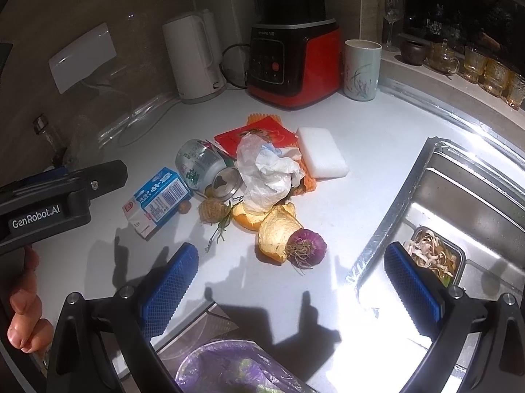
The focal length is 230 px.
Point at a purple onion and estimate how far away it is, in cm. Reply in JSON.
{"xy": [306, 245], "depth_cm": 25.1}
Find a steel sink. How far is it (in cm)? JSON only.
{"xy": [473, 218], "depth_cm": 41.0}
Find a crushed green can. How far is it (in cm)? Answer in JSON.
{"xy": [205, 167], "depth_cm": 30.5}
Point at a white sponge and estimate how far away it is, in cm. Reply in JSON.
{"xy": [320, 153], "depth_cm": 34.1}
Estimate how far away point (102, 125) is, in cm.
46.9
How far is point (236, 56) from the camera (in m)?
0.538
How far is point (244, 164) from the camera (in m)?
0.322
